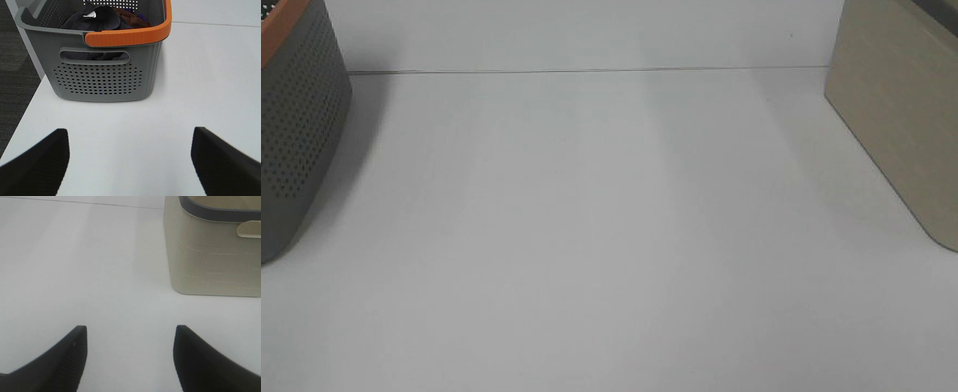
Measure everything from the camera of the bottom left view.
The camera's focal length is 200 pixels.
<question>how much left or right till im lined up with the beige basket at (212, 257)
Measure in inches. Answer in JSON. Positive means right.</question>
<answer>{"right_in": 5.9}</answer>
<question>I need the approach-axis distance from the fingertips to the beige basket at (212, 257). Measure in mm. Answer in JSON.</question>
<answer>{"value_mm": 254}</answer>
